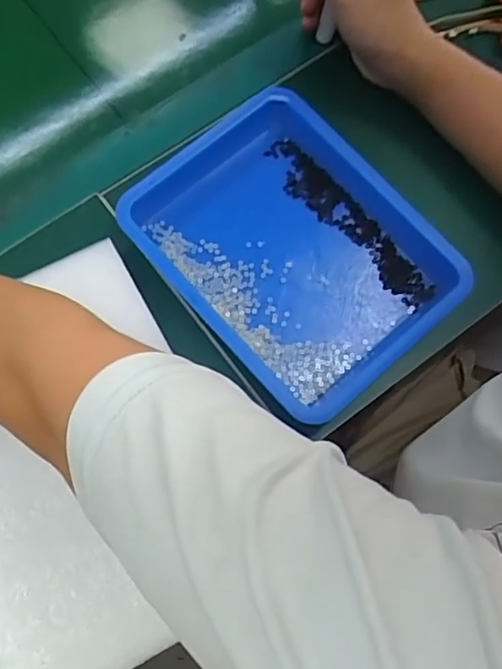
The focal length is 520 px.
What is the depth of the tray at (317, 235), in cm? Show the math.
Opposite edges: (195, 139), (397, 358)
Real size ≈ 21.7 cm
Size in pixels = √((397 - 195)² + (358 - 139)²) = 298 px
Depth = focal length × real size / size in pixels = 520 × 21.7 / 298 = 37.9 cm
